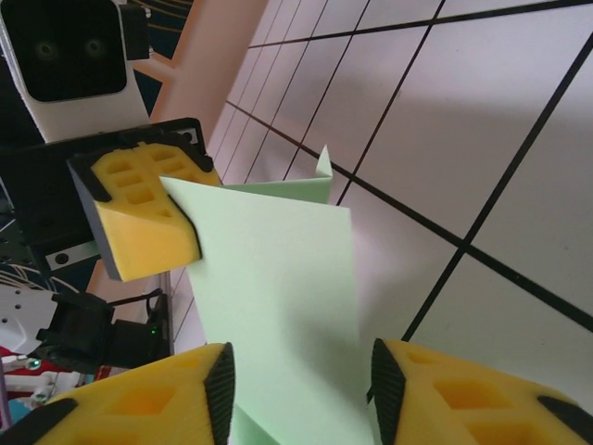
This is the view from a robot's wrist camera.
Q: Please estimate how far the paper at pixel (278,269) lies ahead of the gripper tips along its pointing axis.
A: 1.5 centimetres
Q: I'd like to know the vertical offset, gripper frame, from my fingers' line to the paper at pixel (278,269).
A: 1.8 centimetres up
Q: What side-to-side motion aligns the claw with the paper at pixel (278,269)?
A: 0.7 centimetres left
